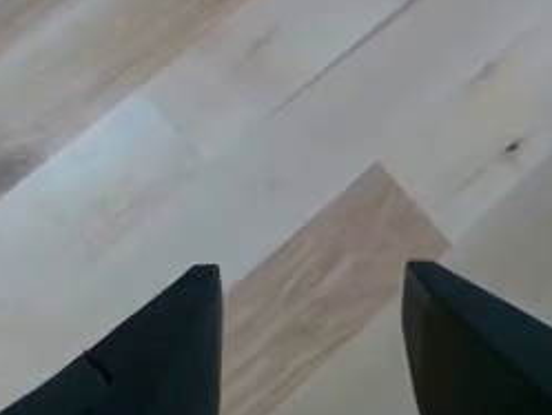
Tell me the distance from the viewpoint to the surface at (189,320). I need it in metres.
0.084 metres.
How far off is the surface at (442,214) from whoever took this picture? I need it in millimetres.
305 millimetres.
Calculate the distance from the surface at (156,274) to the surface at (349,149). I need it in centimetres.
9.5 centimetres.
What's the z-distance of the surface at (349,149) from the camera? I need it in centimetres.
30.3 centimetres.
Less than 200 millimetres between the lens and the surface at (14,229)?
No.
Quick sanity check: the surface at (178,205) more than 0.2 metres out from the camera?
Yes.
